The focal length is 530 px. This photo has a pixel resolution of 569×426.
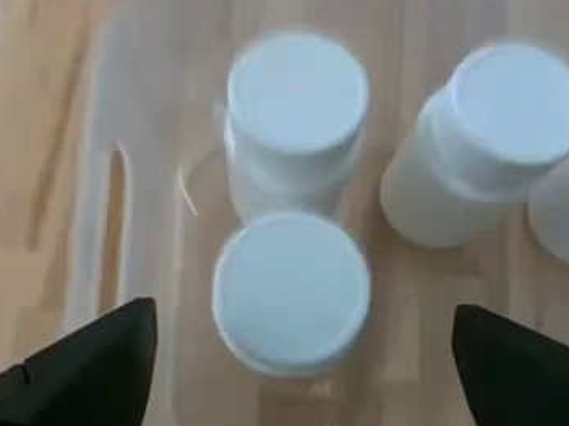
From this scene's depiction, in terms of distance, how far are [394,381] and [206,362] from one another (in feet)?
0.241

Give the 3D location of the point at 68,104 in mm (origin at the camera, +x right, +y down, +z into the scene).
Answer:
(-96, -48, 232)

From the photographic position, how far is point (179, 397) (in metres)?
0.196

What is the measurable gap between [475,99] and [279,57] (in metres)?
0.057

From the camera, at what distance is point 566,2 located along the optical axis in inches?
10.46

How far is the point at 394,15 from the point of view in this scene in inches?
10.13

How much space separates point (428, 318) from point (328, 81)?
10.9 cm

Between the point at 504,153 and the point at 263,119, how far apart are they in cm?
6.7

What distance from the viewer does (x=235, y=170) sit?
17.9cm

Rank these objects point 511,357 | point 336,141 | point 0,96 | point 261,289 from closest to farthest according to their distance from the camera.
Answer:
point 511,357 → point 261,289 → point 336,141 → point 0,96

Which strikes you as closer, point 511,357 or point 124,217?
point 511,357

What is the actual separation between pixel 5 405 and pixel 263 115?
10.6 centimetres

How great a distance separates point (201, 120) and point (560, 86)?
141 mm

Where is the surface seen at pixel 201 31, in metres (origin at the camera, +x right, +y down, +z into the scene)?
(-0.039, -0.085, 0.248)

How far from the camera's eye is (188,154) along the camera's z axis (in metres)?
0.228

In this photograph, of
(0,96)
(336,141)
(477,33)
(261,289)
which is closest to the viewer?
(261,289)

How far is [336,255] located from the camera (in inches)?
5.07

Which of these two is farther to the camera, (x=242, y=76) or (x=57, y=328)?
(x=57, y=328)

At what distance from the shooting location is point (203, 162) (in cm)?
22.7

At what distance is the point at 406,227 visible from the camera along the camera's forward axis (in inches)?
8.17

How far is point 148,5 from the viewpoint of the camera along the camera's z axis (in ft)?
0.824

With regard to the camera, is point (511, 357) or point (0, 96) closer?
point (511, 357)

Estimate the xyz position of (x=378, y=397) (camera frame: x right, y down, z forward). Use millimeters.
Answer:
(36, 71, 200)
